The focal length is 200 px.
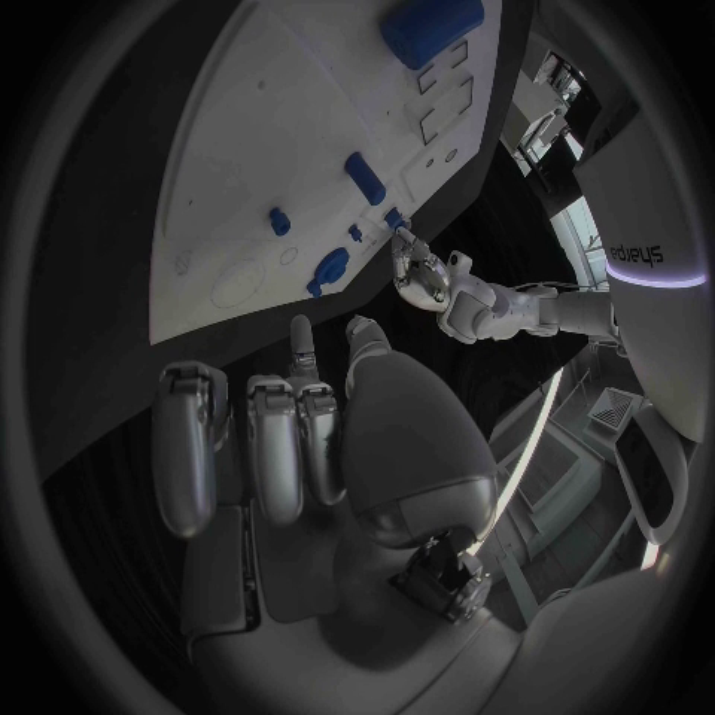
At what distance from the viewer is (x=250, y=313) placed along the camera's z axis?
257mm

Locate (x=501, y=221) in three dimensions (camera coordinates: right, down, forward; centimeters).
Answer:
(114.0, -83.1, 113.9)

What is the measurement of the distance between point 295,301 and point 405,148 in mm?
245

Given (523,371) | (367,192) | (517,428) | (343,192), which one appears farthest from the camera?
(517,428)

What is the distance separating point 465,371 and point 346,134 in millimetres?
1465

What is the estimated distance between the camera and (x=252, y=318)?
27.0 centimetres

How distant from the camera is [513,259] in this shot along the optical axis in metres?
1.20

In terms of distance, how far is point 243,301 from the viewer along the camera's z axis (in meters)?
0.21

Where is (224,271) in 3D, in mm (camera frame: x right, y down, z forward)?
(-116, -62, 154)

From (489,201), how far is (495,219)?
0.12m

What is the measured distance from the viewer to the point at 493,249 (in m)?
1.24

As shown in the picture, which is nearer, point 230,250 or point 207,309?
point 230,250

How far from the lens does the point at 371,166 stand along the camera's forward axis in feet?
0.49

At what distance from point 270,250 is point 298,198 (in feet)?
0.21

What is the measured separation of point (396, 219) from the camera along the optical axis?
0.907 feet

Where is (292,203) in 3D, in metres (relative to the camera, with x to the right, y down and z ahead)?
(-0.046, -0.095, 0.133)

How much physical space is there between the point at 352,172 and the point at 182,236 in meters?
0.13

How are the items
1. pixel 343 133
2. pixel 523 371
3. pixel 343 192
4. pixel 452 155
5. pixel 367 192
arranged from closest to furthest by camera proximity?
pixel 343 133 → pixel 367 192 → pixel 343 192 → pixel 452 155 → pixel 523 371

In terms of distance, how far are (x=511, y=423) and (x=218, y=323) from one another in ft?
10.79

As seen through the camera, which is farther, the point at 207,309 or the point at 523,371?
the point at 523,371

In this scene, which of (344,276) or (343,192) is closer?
(343,192)

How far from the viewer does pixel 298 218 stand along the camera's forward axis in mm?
152

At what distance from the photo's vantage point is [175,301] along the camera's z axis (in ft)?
0.42
